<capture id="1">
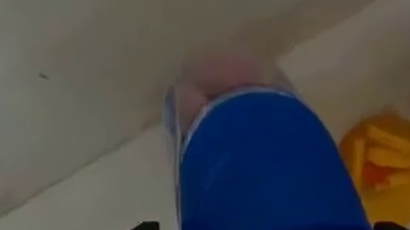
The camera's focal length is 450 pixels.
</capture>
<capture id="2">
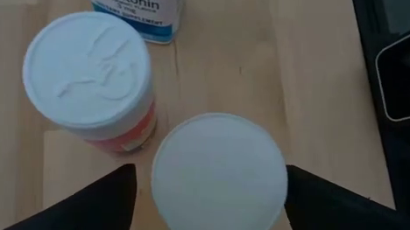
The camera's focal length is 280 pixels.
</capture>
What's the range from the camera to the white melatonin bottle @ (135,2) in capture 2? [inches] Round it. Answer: roughly 5 in
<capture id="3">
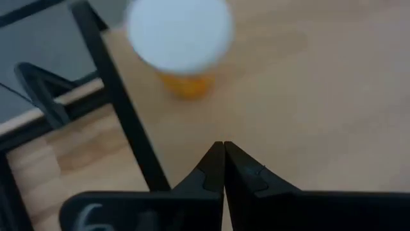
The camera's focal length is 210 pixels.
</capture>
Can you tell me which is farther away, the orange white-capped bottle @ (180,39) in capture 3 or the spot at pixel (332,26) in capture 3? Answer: the spot at pixel (332,26) in capture 3
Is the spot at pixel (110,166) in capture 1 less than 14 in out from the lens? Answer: yes
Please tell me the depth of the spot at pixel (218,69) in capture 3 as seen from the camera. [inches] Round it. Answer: roughly 6 in
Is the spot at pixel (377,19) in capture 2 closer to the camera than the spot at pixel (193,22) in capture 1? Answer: no
